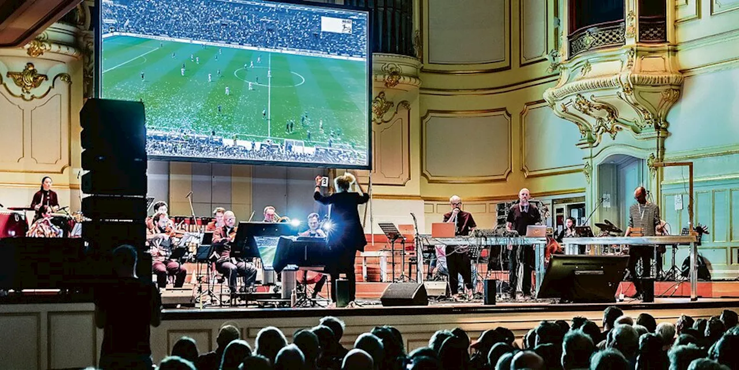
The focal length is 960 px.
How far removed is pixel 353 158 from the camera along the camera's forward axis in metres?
13.2

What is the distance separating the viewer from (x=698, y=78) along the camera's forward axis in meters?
12.9

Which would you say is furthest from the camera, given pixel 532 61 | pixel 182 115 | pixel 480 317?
pixel 532 61

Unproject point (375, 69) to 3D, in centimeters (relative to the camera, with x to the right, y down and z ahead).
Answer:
(10, -184, 1523)

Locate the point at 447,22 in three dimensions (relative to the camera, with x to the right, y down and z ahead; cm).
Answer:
(133, -276, 1628)

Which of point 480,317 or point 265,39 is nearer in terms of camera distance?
point 480,317

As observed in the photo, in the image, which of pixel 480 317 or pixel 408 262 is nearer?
pixel 480 317

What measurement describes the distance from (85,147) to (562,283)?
4.70 meters

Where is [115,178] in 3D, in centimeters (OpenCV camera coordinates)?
(-152, -4, 572)

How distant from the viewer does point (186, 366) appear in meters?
3.04

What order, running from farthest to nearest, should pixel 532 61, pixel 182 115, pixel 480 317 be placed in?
pixel 532 61, pixel 182 115, pixel 480 317

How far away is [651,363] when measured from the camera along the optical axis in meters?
3.64

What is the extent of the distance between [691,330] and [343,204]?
408cm

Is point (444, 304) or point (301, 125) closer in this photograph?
point (444, 304)

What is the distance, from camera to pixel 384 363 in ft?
12.2

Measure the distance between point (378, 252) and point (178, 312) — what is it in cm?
697

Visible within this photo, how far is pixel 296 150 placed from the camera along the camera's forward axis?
12.9m

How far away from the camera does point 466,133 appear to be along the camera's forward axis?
53.4 ft

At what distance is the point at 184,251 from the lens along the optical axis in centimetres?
942

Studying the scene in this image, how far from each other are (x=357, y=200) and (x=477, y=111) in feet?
26.9

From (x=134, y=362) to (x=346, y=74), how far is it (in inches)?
358

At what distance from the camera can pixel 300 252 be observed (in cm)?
842

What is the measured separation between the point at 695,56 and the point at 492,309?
22.9 feet
